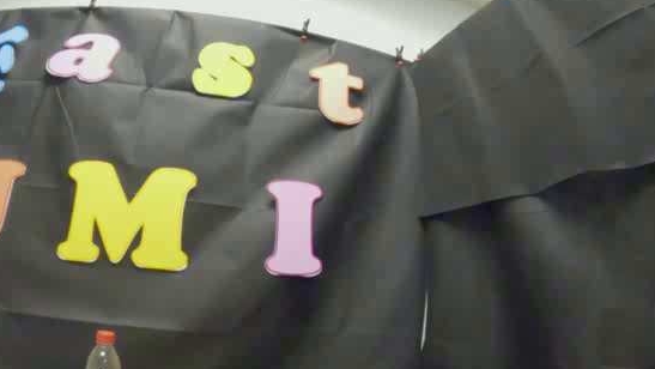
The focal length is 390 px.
How far does the camera sit from the spot at [479, 32]?
A. 106.2 centimeters B. 155.7 centimeters C. 72.5 centimeters
Answer:
A. 106.2 centimeters
How far back from the lens is the spot at [121, 286]?
A. 83.9 centimeters B. 39.2 centimeters
Answer:
A. 83.9 centimeters
What is the range offset of the spot at [425, 308] behind the spot at [582, 179]?
A. 39.3 centimeters B. 21.1 centimeters
Answer:
A. 39.3 centimeters
I'm trying to figure out if the spot at [328, 73] or the spot at [43, 207] is closer to the camera. Which?
A. the spot at [328, 73] B. the spot at [43, 207]
Answer:
B. the spot at [43, 207]
Has the spot at [26, 52] got more than 50 centimeters of space between it and the camera?
A. No B. Yes
Answer:
B. Yes
Tell me the distance between the spot at [425, 308] and the spot at [121, 286].
A. 42.3 centimeters B. 87.0 centimeters C. 178.9 centimeters D. 20.6 centimeters
Answer:
B. 87.0 centimeters
